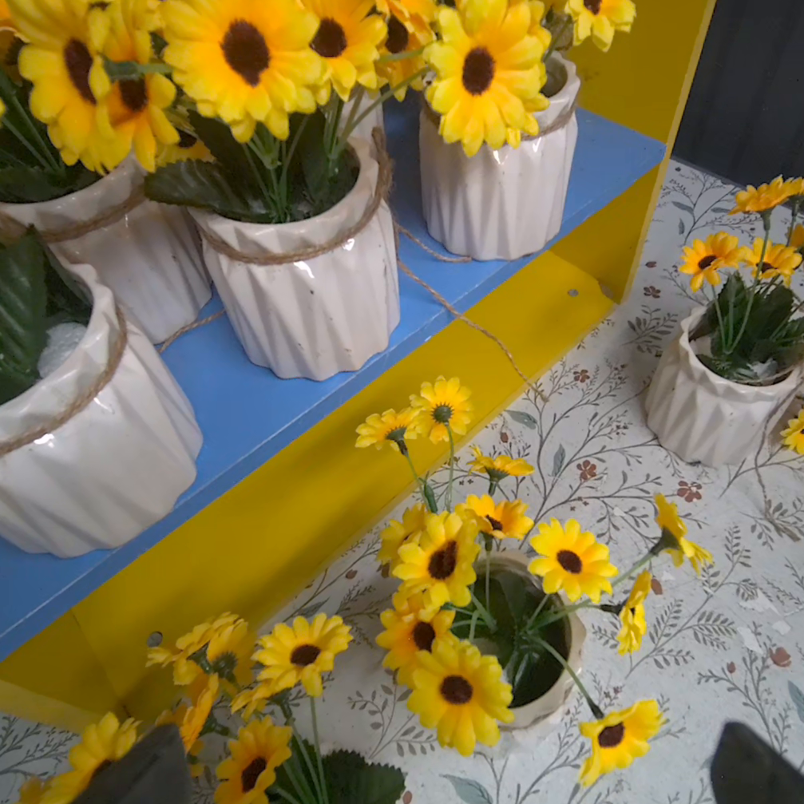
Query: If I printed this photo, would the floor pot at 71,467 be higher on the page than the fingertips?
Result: yes
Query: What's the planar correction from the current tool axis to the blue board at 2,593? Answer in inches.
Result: left: 7.1 in, then down: 2.4 in
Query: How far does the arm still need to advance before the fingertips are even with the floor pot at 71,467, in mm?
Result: about 103 mm
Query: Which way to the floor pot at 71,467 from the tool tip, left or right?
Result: left
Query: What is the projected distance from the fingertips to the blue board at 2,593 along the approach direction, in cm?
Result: about 10.7 cm
